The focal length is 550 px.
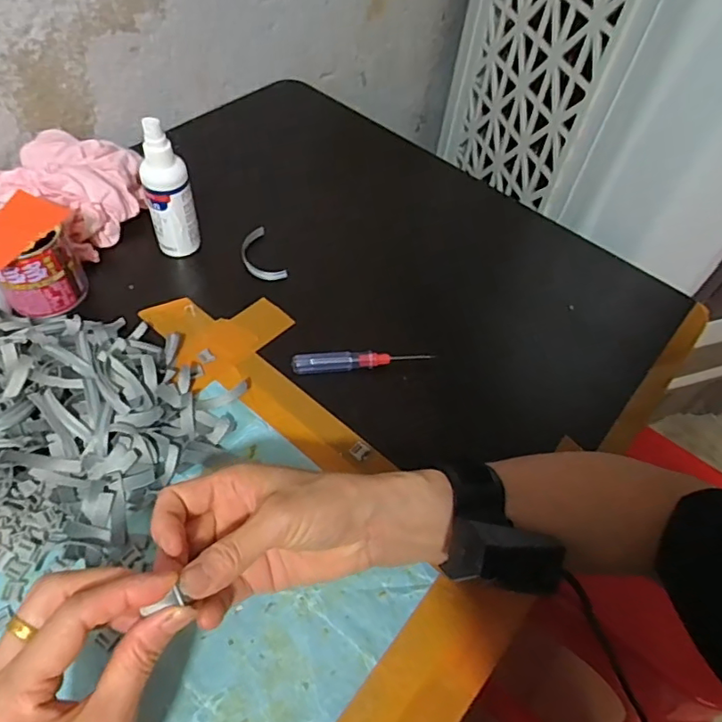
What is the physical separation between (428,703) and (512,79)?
77.2 centimetres

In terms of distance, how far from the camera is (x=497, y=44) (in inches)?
31.14

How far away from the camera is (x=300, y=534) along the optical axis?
29.5 centimetres

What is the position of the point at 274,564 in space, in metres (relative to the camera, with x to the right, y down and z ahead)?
(-0.051, 0.120, 0.324)

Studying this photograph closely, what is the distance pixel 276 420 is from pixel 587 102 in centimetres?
52.9

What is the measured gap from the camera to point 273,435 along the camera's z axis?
1.376 feet

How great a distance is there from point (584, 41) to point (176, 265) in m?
0.53

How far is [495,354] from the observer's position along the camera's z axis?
0.68 metres

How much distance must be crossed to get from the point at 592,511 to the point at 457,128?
0.80 m

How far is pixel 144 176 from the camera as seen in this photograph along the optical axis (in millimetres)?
464

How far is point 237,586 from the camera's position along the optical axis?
31.2 centimetres

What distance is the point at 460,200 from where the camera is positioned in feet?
2.25

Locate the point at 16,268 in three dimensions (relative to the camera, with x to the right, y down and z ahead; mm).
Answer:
(-265, -71, 422)

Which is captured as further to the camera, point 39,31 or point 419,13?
point 419,13

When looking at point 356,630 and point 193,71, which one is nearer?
point 356,630

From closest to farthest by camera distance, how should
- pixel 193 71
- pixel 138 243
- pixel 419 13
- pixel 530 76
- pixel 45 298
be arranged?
pixel 45 298
pixel 138 243
pixel 193 71
pixel 530 76
pixel 419 13

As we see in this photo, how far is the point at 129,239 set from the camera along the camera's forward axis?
53.8cm

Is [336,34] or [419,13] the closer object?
[336,34]

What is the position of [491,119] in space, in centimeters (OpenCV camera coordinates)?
(20.2, -37.3, 84.7)

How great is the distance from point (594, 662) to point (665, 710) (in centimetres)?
8.5

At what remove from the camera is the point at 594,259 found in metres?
0.59

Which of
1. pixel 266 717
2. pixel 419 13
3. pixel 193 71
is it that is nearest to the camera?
pixel 266 717

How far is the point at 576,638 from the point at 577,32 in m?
0.72
